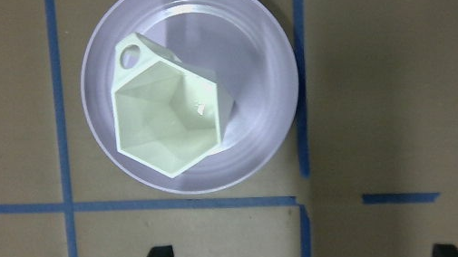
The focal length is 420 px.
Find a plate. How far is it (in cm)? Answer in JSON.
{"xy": [217, 28], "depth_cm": 39.2}
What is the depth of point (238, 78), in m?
0.396
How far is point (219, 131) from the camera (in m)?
0.304
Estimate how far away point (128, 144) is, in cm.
31.5
